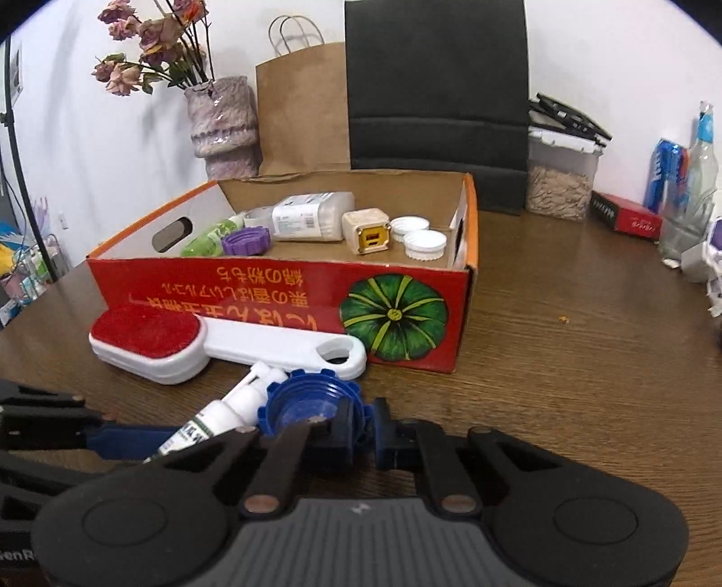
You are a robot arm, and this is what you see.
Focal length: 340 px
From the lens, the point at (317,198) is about 35 cm away.
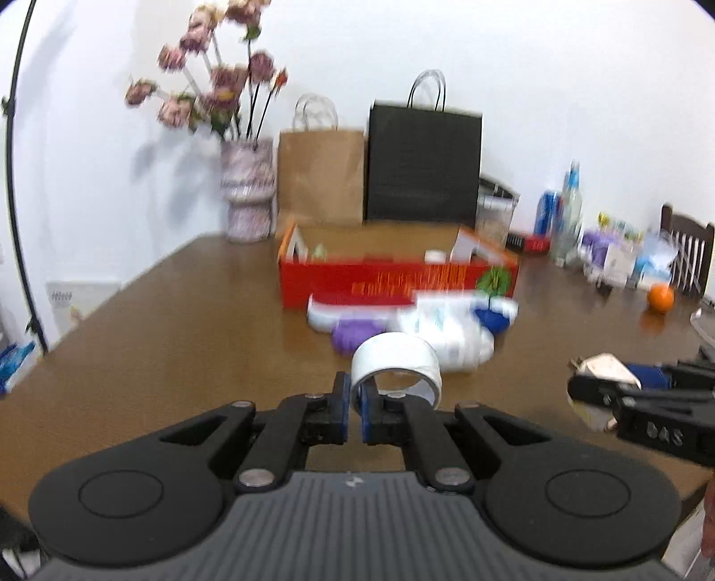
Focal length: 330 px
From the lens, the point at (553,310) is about 46 cm away.
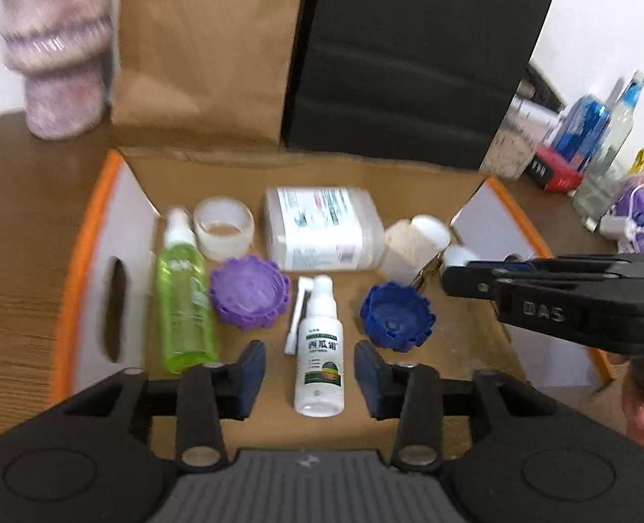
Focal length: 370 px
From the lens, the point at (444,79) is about 36 cm away.
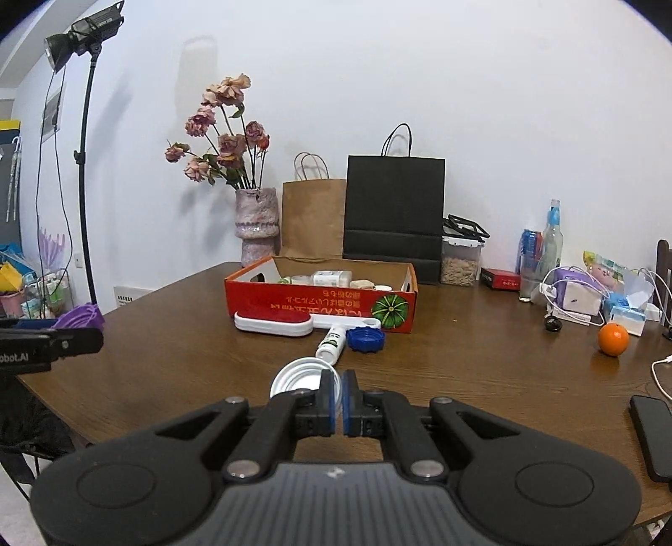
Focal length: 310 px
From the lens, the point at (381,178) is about 74 cm away.
